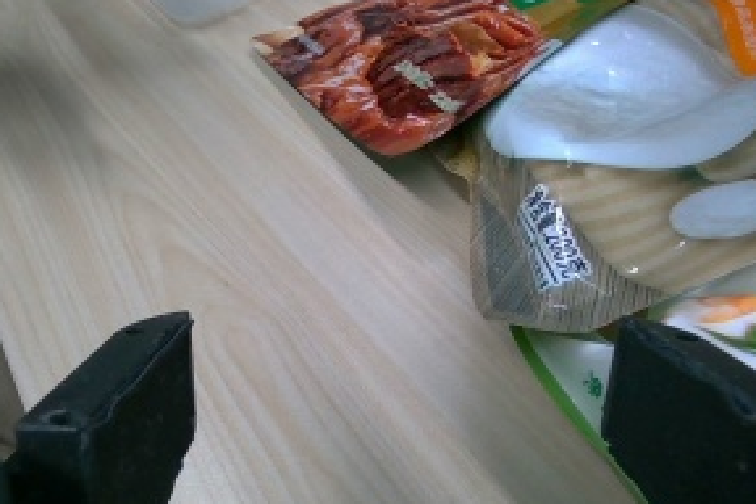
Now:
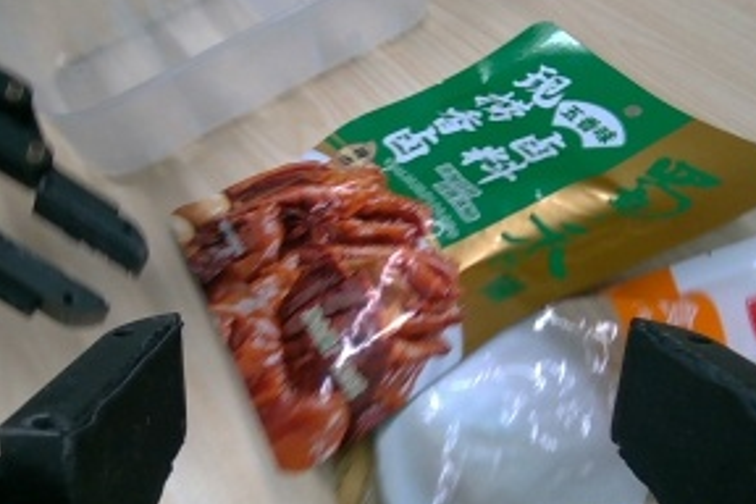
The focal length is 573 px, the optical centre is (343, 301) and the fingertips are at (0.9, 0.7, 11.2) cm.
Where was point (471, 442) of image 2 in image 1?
[585, 95]
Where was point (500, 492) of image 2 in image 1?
[621, 120]
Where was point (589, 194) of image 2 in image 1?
out of view
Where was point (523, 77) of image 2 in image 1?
out of view
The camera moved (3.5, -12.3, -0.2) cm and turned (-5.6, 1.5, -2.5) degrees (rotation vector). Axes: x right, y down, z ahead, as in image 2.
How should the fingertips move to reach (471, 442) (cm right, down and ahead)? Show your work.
Match in image 1: (585, 95)
Lens distortion: small
With the camera's turn undone = (585, 95) rotated by (5.6, -1.5, 2.5) degrees = (587, 43)
Parallax in y = 43 - 442 = -399 px
Pixels from centre = 43 - 301 = -258 px
Depth = (focal length * move down - pixels from centre * move ahead) / parallax = (573 * (-12.3) - (-258) * (-0.2)) / (-399) = (-7047.9 - 51.6) / (-399) = -7099.5 / (-399) = 17.8 cm
Right of the camera = (x - centre x) * depth / focal length = (471 - 343) * 17.8 / 573 = 4.0 cm
Down from the camera = (y - centre y) * depth / focal length = (442 - 301) * 17.8 / 573 = 4.4 cm
From the fingertips = (right, down, depth) - fingertips = (4.0, 4.4, 17.8) - (0.9, 0.7, 11.2) = (3.1, 3.7, 6.6) cm
If I closed now, would that point be between the fingertips? no
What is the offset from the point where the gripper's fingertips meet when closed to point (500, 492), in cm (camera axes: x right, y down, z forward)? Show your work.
Match in image 1: (621, 120)
Lens distortion: small
With the camera's turn undone = (621, 120) rotated by (5.6, -1.5, 2.5) degrees = (621, 72)
Parallax in y = 72 - 492 = -420 px
Pixels from centre = 72 - 301 = -229 px
Depth = (focal length * move down - pixels from centre * move ahead) / parallax = (573 * (-12.3) - (-229) * (-0.2)) / (-420) = (-7047.9 - 45.8) / (-420) = -7093.7 / (-420) = 16.9 cm
Right of the camera = (x - centre x) * depth / focal length = (500 - 343) * 16.9 / 573 = 4.6 cm
Down from the camera = (y - centre y) * depth / focal length = (492 - 301) * 16.9 / 573 = 5.6 cm
From the fingertips = (right, down, depth) - fingertips = (4.6, 5.6, 16.9) - (0.9, 0.7, 11.2) = (3.7, 4.9, 5.7) cm
If I closed now, would that point be between the fingertips? no
